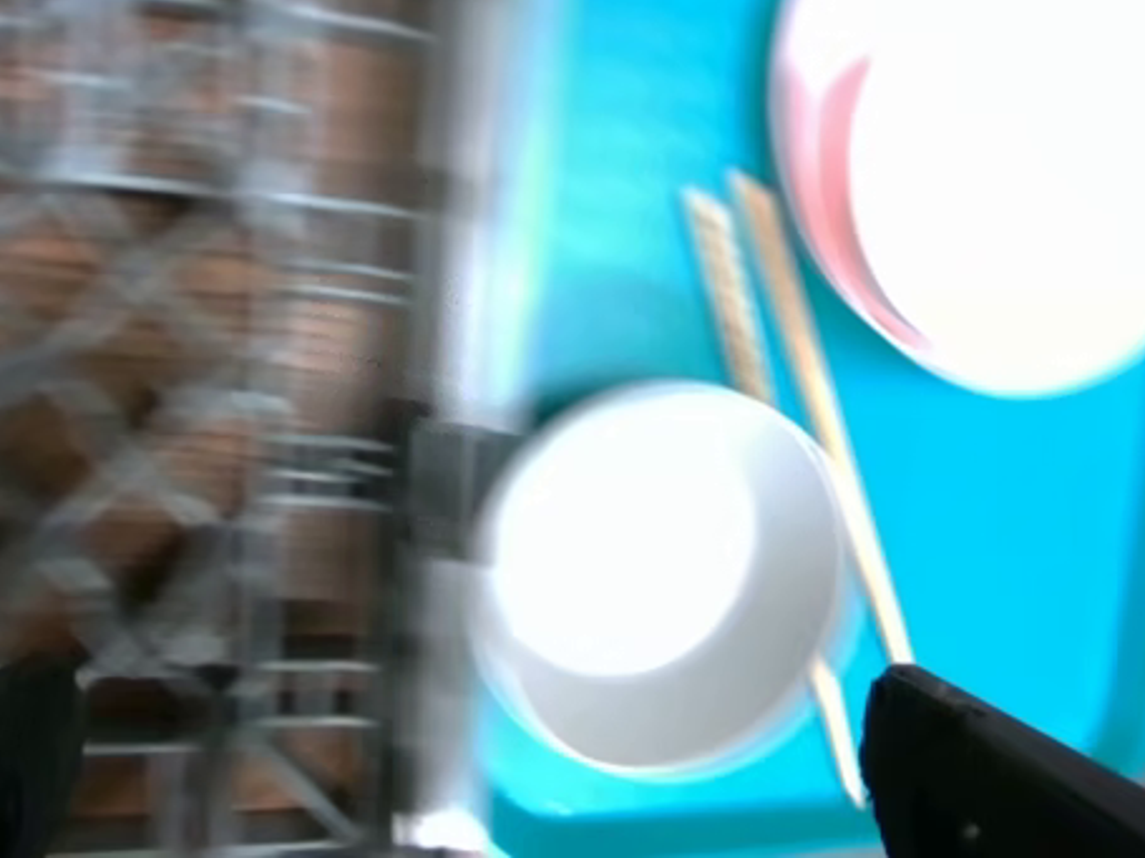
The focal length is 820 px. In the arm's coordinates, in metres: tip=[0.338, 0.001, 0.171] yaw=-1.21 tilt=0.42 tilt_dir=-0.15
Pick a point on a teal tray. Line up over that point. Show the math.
Teal tray: pixel (1035, 494)
Where the gripper would land: (361, 465)
Gap right in the picture ~ 0.267 m
Gap up in the picture ~ -0.021 m
Picture right, in the arm's axes = (cos(yaw), sin(yaw)) = (cos(-1.21), sin(-1.21)) = (0.353, -0.936)
Picture up, in the arm's axes = (-sin(yaw), cos(yaw)) = (0.936, 0.353)
Move = gap right * picture right + gap up * picture up = 0.267 * (0.353, -0.936) + (-0.021) * (0.936, 0.353) = (0.075, -0.257) m
Target = tip + move = (0.338, 0.001) + (0.075, -0.257) = (0.413, -0.256) m
Length of the move = sqrt(0.075**2 + (-0.257)**2) = 0.268 m
Lined up already (within 0.02 m)? 0.268 >= 0.02, so no
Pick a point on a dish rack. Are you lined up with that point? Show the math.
Dish rack: pixel (51, 189)
Where the gripper would land: (361, 465)
Gap right in the picture ~ -0.087 m
Gap up in the picture ~ 0.081 m
Picture right, in the arm's axes = (cos(yaw), sin(yaw)) = (cos(-1.21), sin(-1.21)) = (0.353, -0.936)
Picture up, in the arm's axes = (-sin(yaw), cos(yaw)) = (0.936, 0.353)
Move = gap right * picture right + gap up * picture up = -0.087 * (0.353, -0.936) + 0.081 * (0.936, 0.353) = (0.045, 0.110) m
Target = tip + move = (0.338, 0.001) + (0.045, 0.110) = (0.383, 0.111) m
Length of the move = sqrt(0.045**2 + 0.110**2) = 0.119 m
Lined up (within 0.02 m)? 0.119 >= 0.02, so no
